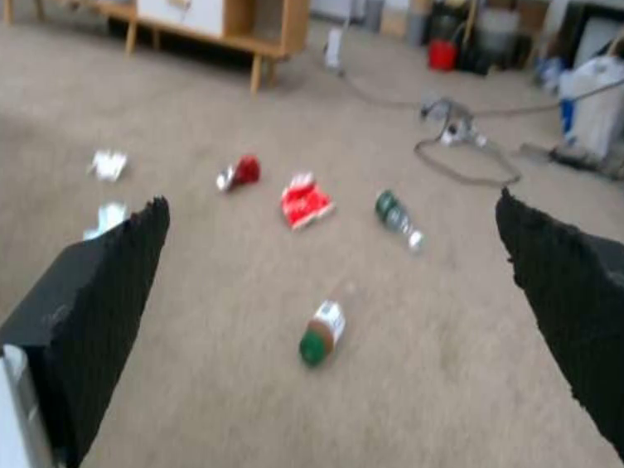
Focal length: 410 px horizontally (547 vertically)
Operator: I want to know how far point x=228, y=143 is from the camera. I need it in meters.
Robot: About 1.314 m.
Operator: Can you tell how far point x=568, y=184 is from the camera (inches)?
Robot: About 60.6 in.
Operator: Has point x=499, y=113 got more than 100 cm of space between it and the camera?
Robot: Yes.
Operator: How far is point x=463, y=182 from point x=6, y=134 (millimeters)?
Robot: About 1419 mm.
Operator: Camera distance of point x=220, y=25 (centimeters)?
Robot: About 177.0 cm.
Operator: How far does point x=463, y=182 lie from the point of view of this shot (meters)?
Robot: About 1.390 m.
